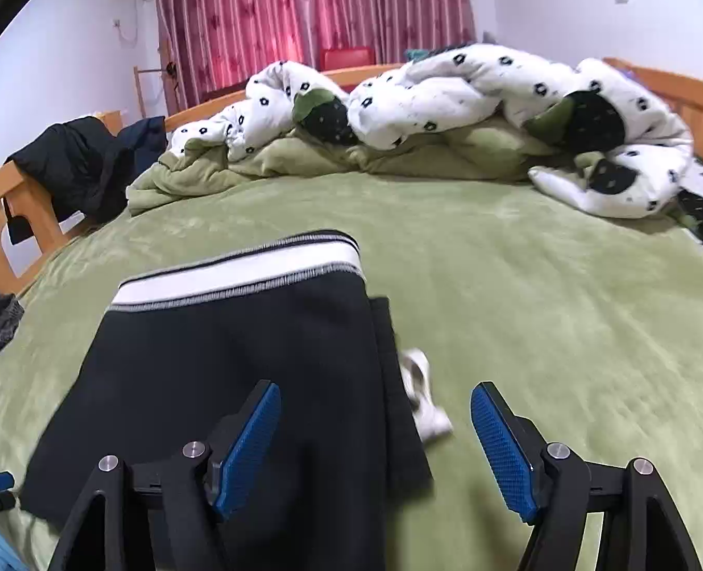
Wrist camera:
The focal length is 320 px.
farther from camera: the green plush bed near <551, 312> than the point at <446, 475>? Yes or no?
Answer:
yes
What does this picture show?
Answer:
Two black gripper fingers with blue pads reach over a bed with a green cover, where a folded black garment with a white stripe lies in front of a bunched-up patterned quilt.
Tell me how far into the scene the point at <481, 125> sits, measured from the camera. Give it in millimeters. Number only.
Answer:
529
Checking: how far is the point at <460, 460> from my camera right now, in millimeters? Number only.
Answer:
171
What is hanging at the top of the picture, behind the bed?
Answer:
Pink patterned curtains
i need the depth for the point at <559, 156>
Give it in millimeters. Number only.
Answer:
498
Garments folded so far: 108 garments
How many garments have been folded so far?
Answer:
108 garments
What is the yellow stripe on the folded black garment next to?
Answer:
The stripe on the black garment is white, not yellow, and it runs next to its top edge.
